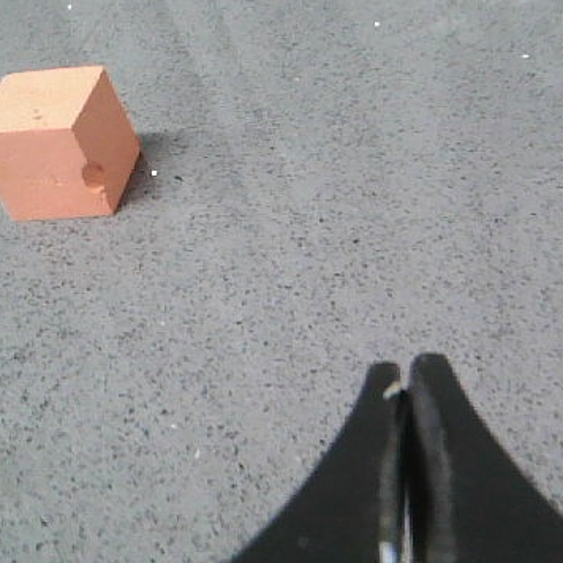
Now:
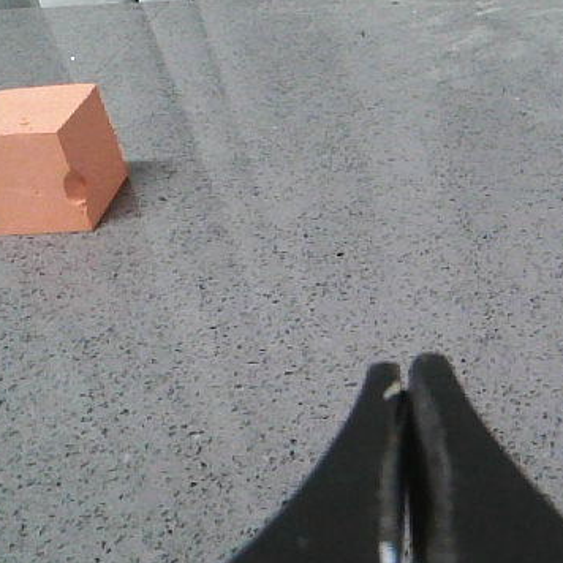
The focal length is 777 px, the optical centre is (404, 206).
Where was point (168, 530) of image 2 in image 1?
[214, 532]
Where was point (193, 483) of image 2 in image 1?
[233, 484]
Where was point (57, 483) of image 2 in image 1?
[108, 485]
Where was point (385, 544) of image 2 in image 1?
on the gripper
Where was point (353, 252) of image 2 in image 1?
[368, 238]
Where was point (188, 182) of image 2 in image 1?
[202, 158]
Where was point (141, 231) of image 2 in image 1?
[161, 215]
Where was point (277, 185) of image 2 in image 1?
[289, 161]
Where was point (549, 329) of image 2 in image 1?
[559, 323]
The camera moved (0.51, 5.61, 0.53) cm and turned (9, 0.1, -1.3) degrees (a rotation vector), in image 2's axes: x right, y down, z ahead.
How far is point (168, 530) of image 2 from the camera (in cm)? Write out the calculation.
In image 1: (214, 532)
Lens distortion: small
Without the rotation = (214, 532) rotated by (-9, -0.1, 1.3) degrees = (187, 682)
Disparity in y = 682 − 530 = 152 px
Pixels from centre = 682 − 206 = 476 px
Depth = (focal length × move down − pixels from centre × move ahead) / disparity = (777 × 5.61 − 476 × 0.53) / 152 = (4358.97 − 252.28) / 152 = 4106.69 / 152 = 27.0 cm
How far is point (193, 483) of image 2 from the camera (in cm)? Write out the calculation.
In image 1: (233, 484)
Lens distortion: small
Without the rotation = (233, 484) rotated by (-9, -0.1, 1.3) degrees = (211, 627)
Disparity in y = 627 − 483 = 144 px
Pixels from centre = 627 − 206 = 421 px
Depth = (focal length × move down − pixels from centre × move ahead) / disparity = (777 × 5.61 − 421 × 0.53) / 144 = (4358.97 − 223.13) / 144 = 4135.84 / 144 = 28.7 cm
